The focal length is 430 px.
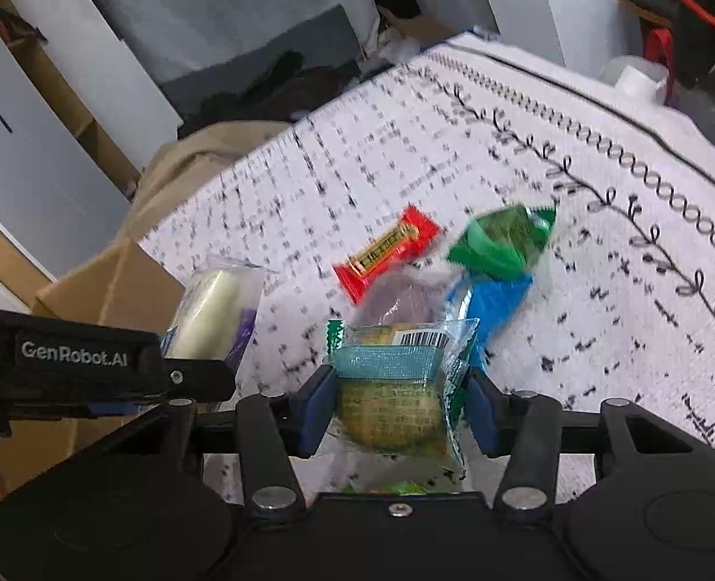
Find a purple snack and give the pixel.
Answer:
(403, 299)

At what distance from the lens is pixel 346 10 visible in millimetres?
1625

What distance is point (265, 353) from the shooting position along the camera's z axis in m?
0.282

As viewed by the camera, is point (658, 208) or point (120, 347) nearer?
point (120, 347)

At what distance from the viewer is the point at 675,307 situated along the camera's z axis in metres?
0.160

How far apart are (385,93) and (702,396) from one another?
40.1cm

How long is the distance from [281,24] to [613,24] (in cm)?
147.9

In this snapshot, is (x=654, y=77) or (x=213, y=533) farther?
(x=654, y=77)

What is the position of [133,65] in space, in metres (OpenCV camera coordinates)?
(-0.973, -0.921, 1.429)

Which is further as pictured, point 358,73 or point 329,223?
point 358,73

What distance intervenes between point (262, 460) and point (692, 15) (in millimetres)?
677

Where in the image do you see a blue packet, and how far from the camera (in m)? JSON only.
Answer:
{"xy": [489, 304], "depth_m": 0.197}

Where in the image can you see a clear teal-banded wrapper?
(397, 387)

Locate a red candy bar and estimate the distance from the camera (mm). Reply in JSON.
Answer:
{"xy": [389, 253], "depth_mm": 257}

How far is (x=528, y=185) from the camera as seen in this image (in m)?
0.248

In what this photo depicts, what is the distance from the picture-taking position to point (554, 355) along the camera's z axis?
0.609ft

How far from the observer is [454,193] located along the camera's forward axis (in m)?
0.284

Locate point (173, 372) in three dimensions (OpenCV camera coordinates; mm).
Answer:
(-59, 26, 126)

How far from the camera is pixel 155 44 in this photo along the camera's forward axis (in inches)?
59.49

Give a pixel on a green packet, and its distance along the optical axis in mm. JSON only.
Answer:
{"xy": [503, 241], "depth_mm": 199}

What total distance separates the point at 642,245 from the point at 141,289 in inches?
12.76

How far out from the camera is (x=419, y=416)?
12.4 centimetres
